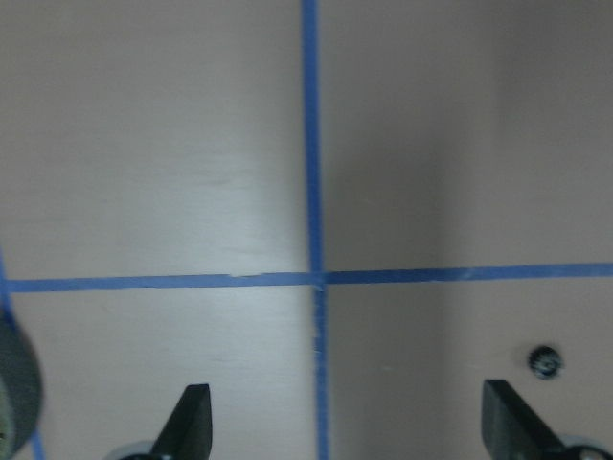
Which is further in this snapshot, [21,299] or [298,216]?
[21,299]

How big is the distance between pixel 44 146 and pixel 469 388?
34.6 centimetres

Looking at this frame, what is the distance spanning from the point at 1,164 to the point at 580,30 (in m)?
0.384

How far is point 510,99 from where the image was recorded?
0.273m

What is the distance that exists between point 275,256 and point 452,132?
14.3 cm

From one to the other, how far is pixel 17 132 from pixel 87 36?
0.082 metres

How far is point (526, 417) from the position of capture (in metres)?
0.119

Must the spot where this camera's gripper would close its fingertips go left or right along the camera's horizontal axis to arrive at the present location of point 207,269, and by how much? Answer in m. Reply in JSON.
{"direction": "left", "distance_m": 0.085}

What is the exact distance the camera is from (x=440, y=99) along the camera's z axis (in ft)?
0.905

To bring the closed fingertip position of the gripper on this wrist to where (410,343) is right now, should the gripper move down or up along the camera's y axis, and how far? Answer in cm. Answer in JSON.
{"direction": "down", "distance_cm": 2.4}

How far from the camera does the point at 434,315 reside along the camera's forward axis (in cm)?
31.4

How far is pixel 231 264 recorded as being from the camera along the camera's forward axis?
314mm

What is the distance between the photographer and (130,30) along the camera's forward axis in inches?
10.90

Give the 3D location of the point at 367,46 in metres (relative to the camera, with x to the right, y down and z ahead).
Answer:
(0.035, -0.112, 0.271)

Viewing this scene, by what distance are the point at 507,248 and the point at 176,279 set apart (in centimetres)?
23.1

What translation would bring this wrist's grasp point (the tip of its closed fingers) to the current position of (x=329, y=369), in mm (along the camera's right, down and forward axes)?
(2, 46, 170)

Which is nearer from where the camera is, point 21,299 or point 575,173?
point 575,173

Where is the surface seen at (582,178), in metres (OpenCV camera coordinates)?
(0.174, -0.032, 0.283)

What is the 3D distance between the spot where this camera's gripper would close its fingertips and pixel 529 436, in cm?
6.5

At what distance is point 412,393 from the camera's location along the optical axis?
0.331 metres

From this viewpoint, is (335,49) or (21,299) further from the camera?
(21,299)

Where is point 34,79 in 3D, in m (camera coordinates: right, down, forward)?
(-0.180, -0.098, 0.288)

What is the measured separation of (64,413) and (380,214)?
298mm

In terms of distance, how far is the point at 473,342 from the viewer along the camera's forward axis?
31.7 cm

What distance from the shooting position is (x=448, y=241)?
0.299 m

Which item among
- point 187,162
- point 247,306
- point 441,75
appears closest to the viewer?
point 441,75

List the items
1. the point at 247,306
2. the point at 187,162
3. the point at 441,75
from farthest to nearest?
the point at 247,306, the point at 187,162, the point at 441,75
